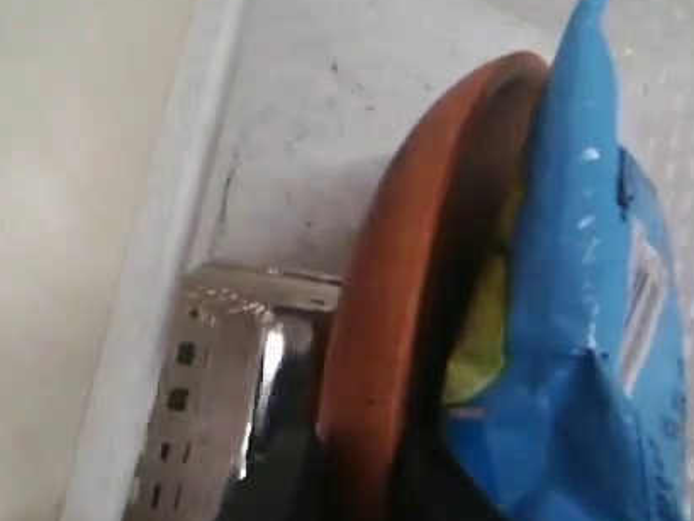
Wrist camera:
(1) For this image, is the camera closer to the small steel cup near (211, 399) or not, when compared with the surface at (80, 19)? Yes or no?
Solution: Yes
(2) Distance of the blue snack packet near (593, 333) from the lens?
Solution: About 0.10 m
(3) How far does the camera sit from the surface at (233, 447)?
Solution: About 0.15 m
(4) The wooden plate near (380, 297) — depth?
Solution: About 0.11 m
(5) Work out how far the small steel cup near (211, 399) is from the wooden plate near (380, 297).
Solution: About 0.06 m
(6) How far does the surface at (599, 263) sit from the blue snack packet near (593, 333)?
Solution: About 0.01 m
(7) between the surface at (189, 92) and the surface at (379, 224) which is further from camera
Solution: The surface at (189, 92)
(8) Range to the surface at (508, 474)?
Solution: About 0.11 m
